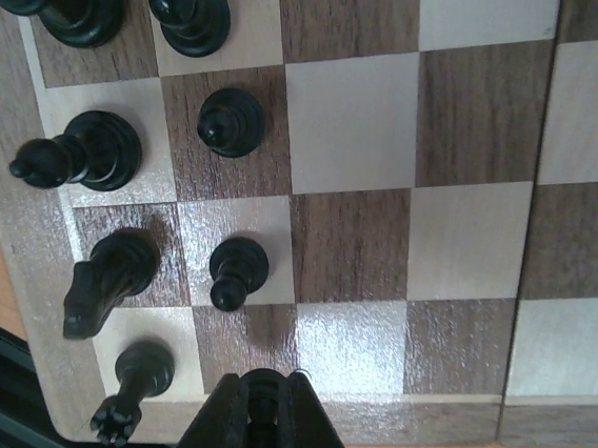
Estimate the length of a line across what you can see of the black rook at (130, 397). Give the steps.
Actual size ≈ 3.0 cm
Endpoints: (108, 443), (158, 342)
Size in pixels = √((158 − 108)² + (443 − 342)²) = 113 px
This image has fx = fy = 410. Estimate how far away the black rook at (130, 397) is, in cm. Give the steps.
Distance from the camera = focal length × actual size ÷ size in pixels = 410 × 3.0 ÷ 113 = 10.9 cm
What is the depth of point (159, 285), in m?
0.117
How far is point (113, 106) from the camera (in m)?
0.102
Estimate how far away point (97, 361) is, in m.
0.128
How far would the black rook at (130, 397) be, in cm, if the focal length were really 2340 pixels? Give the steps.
Distance from the camera = focal length × actual size ÷ size in pixels = 2340 × 3.0 ÷ 113 = 62.1 cm
